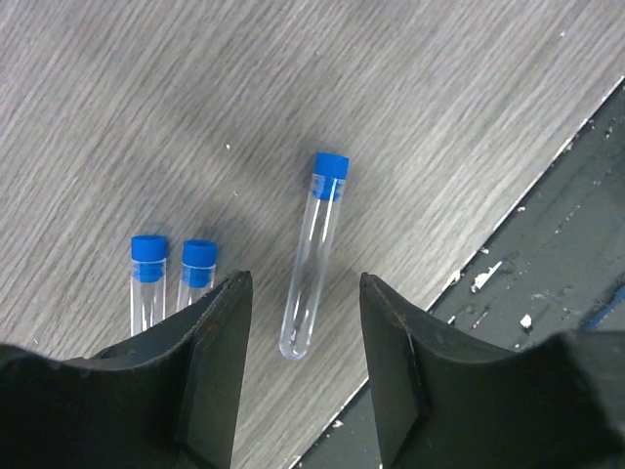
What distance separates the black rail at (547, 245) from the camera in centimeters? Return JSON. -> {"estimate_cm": 16.1}
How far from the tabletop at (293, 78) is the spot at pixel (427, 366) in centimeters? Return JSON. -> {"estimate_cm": 11.9}
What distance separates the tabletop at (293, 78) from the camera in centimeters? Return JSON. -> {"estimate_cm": 14.7}
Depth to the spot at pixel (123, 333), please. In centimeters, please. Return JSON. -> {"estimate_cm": 16.1}
